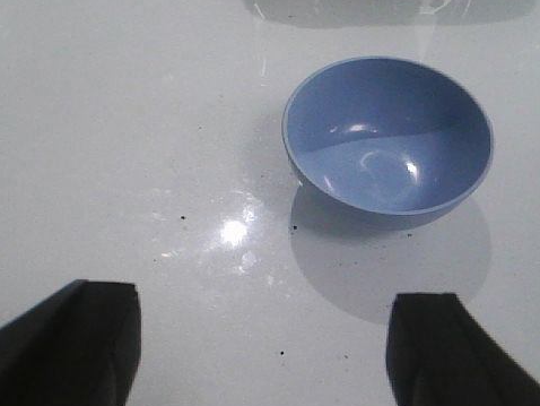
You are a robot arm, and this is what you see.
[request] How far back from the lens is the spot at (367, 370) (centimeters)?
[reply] Estimated at 32.6 centimeters.
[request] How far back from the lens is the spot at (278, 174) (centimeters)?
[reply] About 40.7 centimeters from the camera.
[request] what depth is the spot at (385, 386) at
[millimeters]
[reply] It's roughly 320 millimeters from the lens.
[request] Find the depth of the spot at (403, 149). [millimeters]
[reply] Around 411 millimeters.
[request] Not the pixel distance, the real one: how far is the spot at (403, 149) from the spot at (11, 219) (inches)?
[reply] Around 11.2 inches, point to point.
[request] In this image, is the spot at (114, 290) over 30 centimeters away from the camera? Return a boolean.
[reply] False
